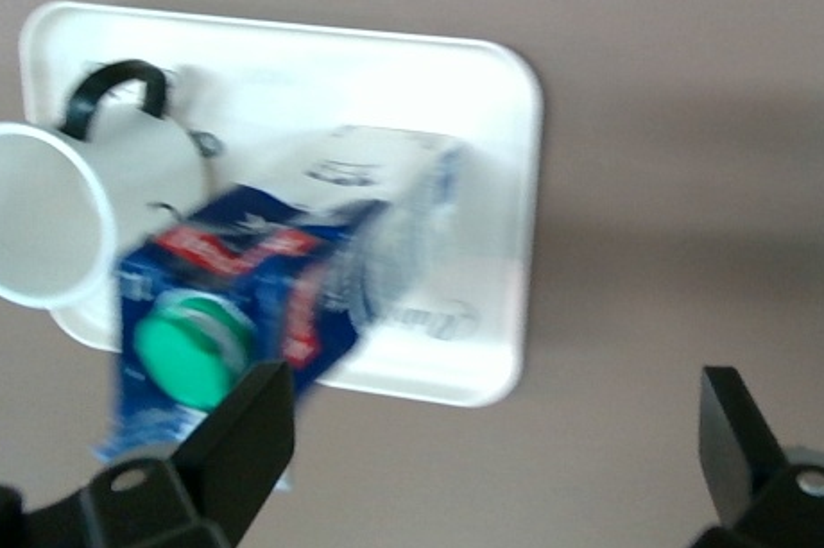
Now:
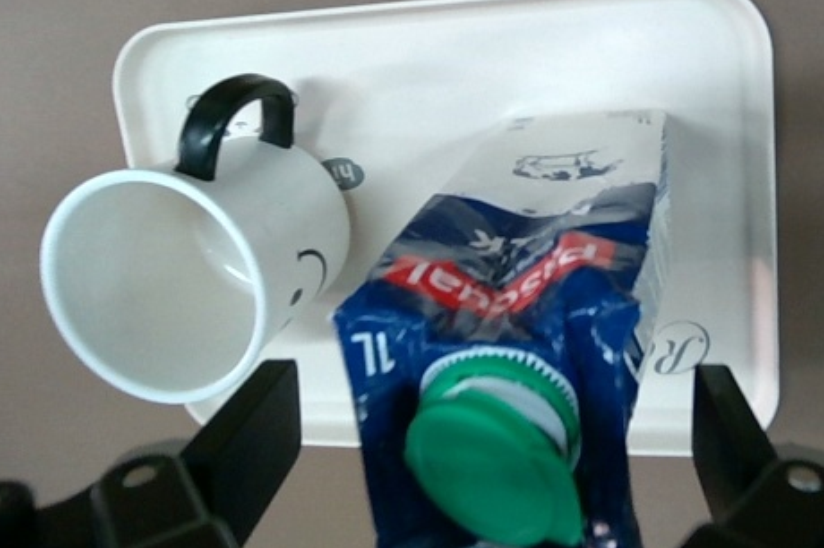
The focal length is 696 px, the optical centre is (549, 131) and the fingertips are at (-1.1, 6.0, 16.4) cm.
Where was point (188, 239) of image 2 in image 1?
[62, 181]
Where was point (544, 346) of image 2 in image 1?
[239, 297]
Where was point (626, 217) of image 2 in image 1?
[339, 223]
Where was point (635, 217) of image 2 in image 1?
[344, 224]
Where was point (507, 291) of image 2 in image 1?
[241, 260]
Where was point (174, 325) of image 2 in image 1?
[41, 245]
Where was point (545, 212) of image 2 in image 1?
[310, 207]
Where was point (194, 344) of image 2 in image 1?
[52, 262]
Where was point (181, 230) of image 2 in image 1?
[57, 174]
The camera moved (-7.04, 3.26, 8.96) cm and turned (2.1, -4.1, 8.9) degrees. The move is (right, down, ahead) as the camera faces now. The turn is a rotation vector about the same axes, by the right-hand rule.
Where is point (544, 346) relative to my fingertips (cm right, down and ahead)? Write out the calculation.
Match in image 1: (239, 297)
Lens distortion: small
Without the rotation = (239, 297) rotated by (-2.1, 4.1, -8.9) degrees = (324, 361)
Parallax in x = 324 - 544 = -220 px
Pixels from centre = 324 - 549 = -225 px
Depth = (focal length × move right - pixels from centre × move ahead) / parallax = (696 × (-7.04) - (-225) × 8.96) / (-220) = (-4899.84 - (-2016)) / (-220) = -2883.84 / (-220) = 13.1 cm
Right of the camera = (x - centre x) × depth / focal length = (544 - 549) × 13.1 / 696 = -0.1 cm
Down from the camera = (y - centre y) × depth / focal length = (346 - 131) × 13.1 / 696 = 4.0 cm
Offset = (right, down, depth) - fingertips = (-0.1, 4.0, 13.1) - (-1.1, 6.0, 16.4) = (1.0, -2.0, -3.3) cm
Between the fingers? no
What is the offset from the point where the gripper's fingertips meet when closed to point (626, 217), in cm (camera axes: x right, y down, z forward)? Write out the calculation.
Match in image 1: (339, 223)
Lens distortion: small
Without the rotation = (339, 223) rotated by (-2.1, 4.1, -8.9) degrees = (409, 274)
Parallax in x = 409 - 626 = -217 px
Pixels from centre = 409 - 549 = -140 px
Depth = (focal length × move right - pixels from centre × move ahead) / parallax = (696 × (-7.04) - (-140) × 8.96) / (-217) = (-4899.84 - (-1254.4)) / (-217) = -3645.44 / (-217) = 16.8 cm
Right of the camera = (x - centre x) × depth / focal length = (626 - 549) × 16.8 / 696 = 1.9 cm
Down from the camera = (y - centre y) × depth / focal length = (217 - 131) × 16.8 / 696 = 2.1 cm
Offset = (right, down, depth) - fingertips = (1.9, 2.1, 16.8) - (-1.1, 6.0, 16.4) = (3.0, -3.9, 0.4) cm
Between the fingers? no
